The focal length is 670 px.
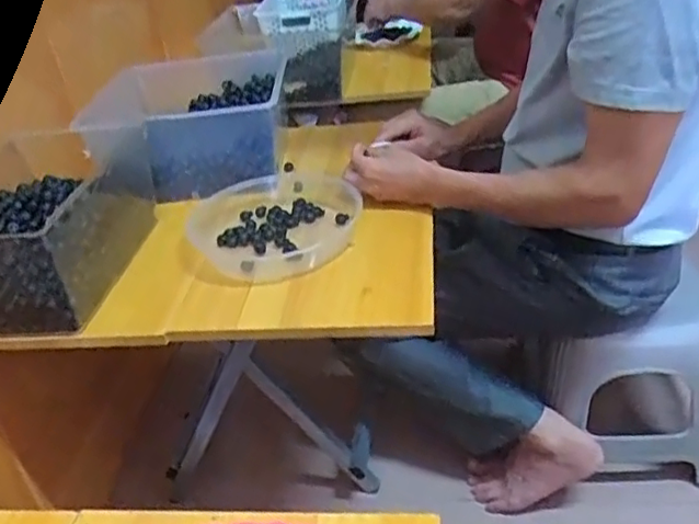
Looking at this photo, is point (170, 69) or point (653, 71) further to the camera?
point (170, 69)

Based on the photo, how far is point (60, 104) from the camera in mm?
1063

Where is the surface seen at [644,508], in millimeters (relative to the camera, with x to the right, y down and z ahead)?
(477, 397, 1083)

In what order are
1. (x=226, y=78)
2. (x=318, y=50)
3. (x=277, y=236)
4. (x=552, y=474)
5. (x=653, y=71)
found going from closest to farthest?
(x=653, y=71) < (x=277, y=236) < (x=552, y=474) < (x=226, y=78) < (x=318, y=50)

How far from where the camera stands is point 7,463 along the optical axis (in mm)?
918

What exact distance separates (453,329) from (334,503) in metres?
0.385

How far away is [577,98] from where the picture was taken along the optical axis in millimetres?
748

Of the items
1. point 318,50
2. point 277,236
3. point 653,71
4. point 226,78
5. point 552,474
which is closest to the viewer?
point 653,71

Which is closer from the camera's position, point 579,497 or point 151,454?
point 579,497

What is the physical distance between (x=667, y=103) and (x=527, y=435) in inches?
20.96

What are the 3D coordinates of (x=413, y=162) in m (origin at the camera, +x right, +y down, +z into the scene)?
(0.085, -0.132, 0.890)

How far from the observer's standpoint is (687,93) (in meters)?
0.696

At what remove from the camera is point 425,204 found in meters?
0.925

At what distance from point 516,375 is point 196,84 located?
758mm

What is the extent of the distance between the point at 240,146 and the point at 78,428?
0.585 metres

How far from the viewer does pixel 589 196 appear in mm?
776

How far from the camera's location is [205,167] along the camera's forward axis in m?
1.012

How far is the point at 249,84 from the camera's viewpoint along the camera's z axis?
1.181 metres

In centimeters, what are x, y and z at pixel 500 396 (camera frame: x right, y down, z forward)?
(23.0, 20.5, 102.5)

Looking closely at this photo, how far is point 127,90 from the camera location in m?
1.056

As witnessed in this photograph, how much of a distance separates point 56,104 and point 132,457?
63.1cm

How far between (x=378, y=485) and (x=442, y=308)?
353mm

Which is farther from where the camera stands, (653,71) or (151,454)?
(151,454)
